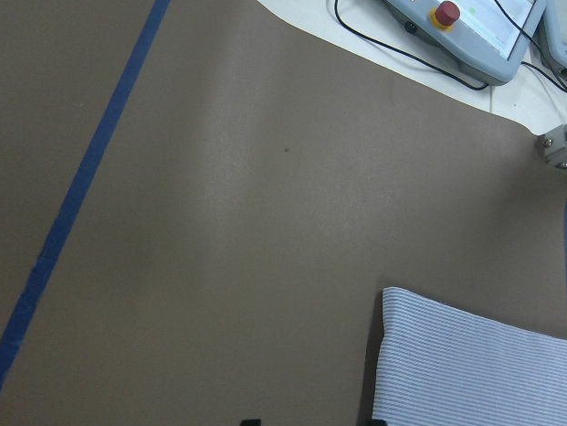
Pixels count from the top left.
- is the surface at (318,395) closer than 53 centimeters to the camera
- Yes.
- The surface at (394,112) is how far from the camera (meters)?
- About 0.36 meters.
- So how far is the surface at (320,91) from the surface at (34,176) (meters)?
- About 0.21 meters.
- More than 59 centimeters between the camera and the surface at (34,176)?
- No.
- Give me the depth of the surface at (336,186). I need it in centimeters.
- About 32 centimeters.
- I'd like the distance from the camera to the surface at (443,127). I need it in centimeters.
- About 38 centimeters.
